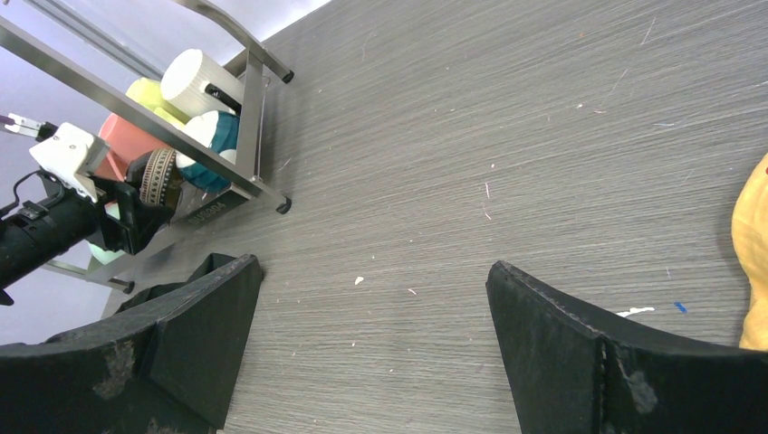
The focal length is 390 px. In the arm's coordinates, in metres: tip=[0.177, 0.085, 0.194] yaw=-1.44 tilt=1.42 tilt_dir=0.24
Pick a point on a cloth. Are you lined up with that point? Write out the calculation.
Cloth: at (750, 212)
Where the gripper would land, going straight down: (521, 349)
Offset right in the picture ≈ 0.146 m
Offset up in the picture ≈ 0.050 m
Picture right, in the arm's axes = (cos(yaw), sin(yaw)) = (cos(-1.44), sin(-1.44)) = (0.130, -0.991)
Picture up, in the arm's axes = (-sin(yaw), cos(yaw)) = (0.991, 0.130)
Move = offset right * picture right + offset up * picture up = 0.146 * (0.130, -0.991) + 0.050 * (0.991, 0.130) = (0.069, -0.138) m
Goal = tip + move = (0.177, 0.085) + (0.069, -0.138) = (0.246, -0.053) m
Length of the move = sqrt(0.069^2 + (-0.138)^2) = 0.154 m
Lined up (within 0.02 m)? 0.154 >= 0.02, so no
